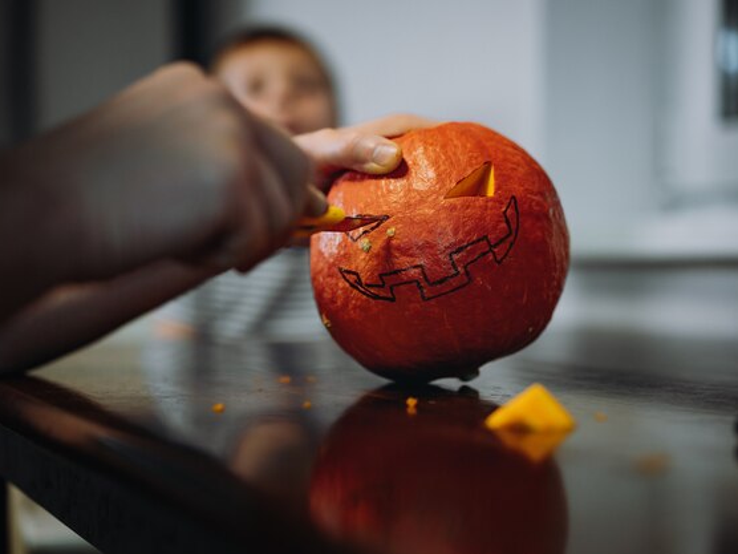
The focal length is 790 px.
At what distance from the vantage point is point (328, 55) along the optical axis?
234 centimetres

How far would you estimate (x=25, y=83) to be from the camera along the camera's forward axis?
102 inches

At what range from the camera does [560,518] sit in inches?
10.7

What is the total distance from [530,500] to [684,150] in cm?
148

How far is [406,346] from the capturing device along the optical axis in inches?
22.5

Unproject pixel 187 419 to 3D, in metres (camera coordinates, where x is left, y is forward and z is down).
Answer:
(0.11, 0.47, 0.08)

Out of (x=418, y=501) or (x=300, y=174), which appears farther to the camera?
(x=300, y=174)

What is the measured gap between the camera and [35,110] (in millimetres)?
2598

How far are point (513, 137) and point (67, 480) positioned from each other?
151cm

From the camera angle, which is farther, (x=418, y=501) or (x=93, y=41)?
(x=93, y=41)

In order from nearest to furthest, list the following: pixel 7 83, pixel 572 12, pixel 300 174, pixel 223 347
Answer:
1. pixel 300 174
2. pixel 223 347
3. pixel 572 12
4. pixel 7 83

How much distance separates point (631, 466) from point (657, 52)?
4.91 ft

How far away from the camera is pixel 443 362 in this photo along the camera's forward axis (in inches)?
22.9

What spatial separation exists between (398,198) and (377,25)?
1.70m

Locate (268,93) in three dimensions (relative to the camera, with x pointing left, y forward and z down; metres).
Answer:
(0.24, 1.92, -0.44)

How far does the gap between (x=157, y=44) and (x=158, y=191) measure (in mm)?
2591

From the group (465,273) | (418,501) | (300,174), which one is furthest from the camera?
(465,273)

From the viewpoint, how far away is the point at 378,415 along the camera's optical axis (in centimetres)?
49

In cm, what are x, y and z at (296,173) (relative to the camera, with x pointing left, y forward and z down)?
(4, 40, -5)

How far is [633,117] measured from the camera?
165 cm

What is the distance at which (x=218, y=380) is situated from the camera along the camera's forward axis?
65 centimetres

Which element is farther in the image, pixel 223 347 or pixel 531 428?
pixel 223 347

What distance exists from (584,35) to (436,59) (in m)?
0.42
